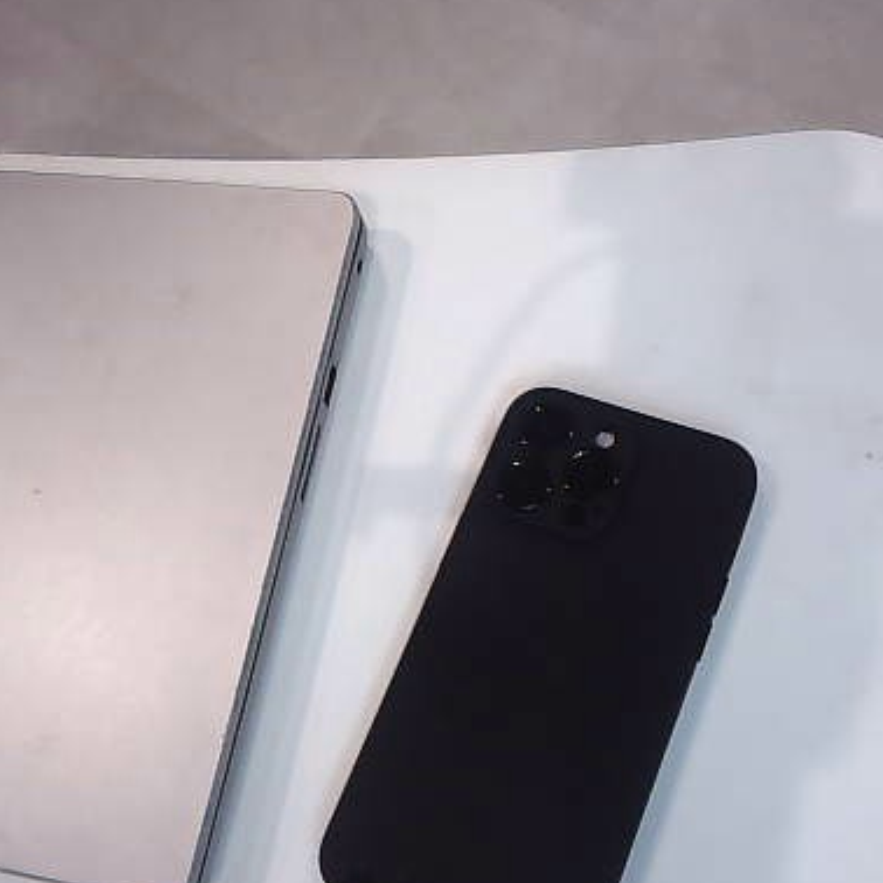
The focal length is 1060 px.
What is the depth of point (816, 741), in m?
0.291
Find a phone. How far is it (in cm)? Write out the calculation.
Location: (538, 685)
Endpoints: (414, 626), (671, 733)
Apparent span = √((671 - 414)² + (733 - 626)²) = 278 px
True span ≈ 7.8 cm
Distance from the camera = focal length · true span / apparent span = 1060 · 7.8 / 278 = 29.7 cm
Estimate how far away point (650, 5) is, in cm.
121.0
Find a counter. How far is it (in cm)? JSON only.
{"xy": [753, 276], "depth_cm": 33.9}
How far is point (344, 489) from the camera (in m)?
0.340
